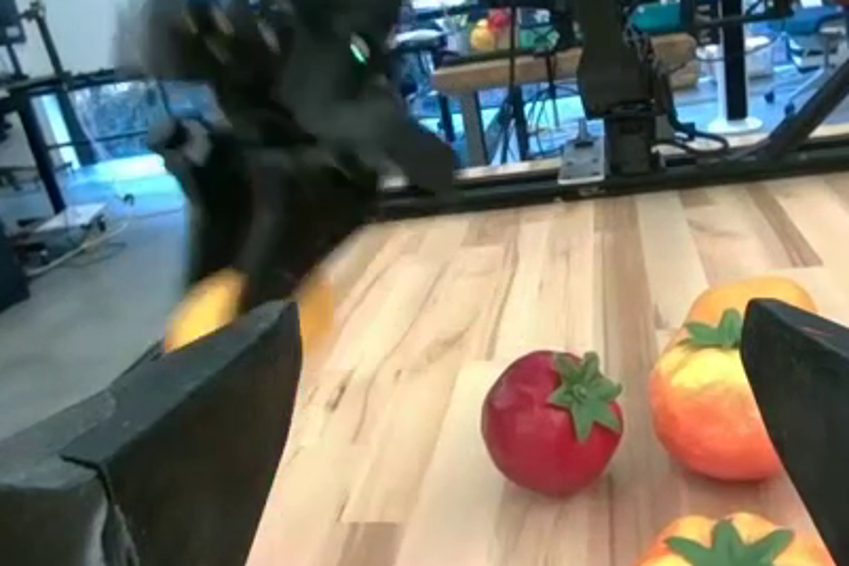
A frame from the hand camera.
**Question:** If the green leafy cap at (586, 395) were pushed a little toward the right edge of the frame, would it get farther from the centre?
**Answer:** yes

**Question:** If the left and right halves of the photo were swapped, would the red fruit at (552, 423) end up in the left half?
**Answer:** yes

